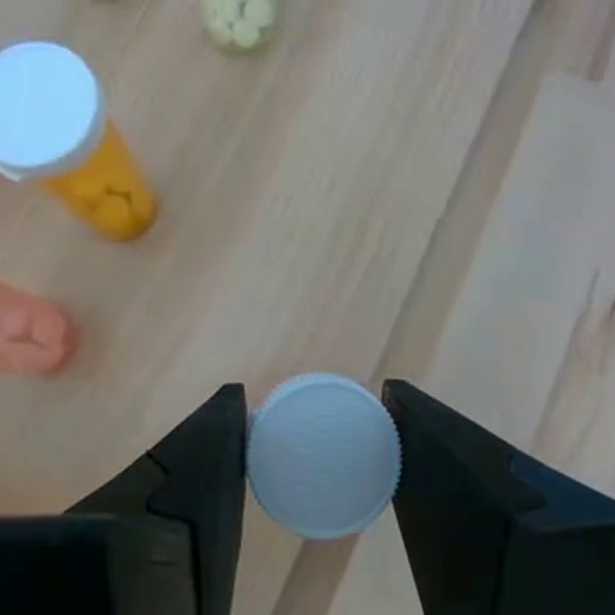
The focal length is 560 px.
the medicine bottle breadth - 2.5 centimetres.
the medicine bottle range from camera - 9.0 centimetres.
